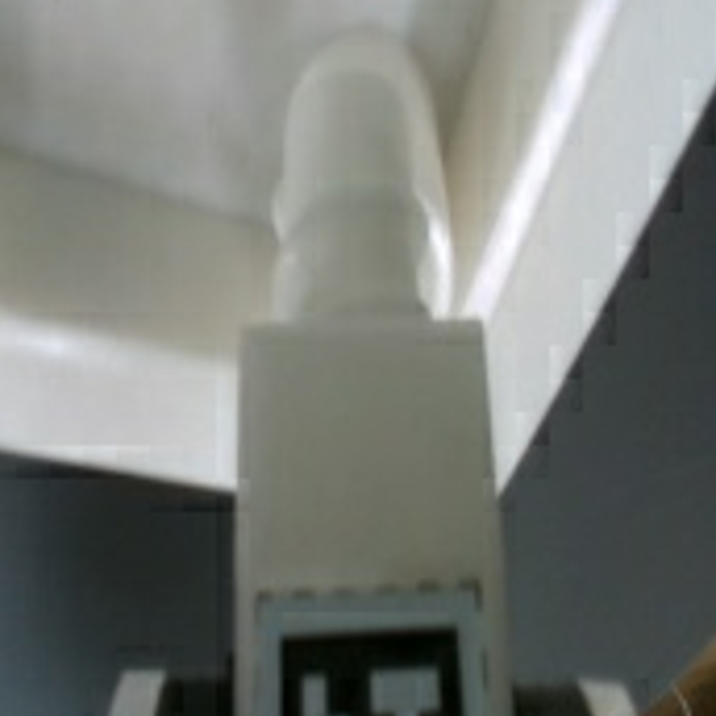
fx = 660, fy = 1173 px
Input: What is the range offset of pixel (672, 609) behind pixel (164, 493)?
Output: 0.063 m
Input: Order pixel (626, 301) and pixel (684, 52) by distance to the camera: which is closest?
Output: pixel (684, 52)
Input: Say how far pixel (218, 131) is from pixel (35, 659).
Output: 0.170 m
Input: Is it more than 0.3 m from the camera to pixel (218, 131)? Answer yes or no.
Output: no
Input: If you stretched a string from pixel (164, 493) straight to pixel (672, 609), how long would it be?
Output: 0.197 m
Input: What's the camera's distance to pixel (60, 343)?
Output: 0.127 m
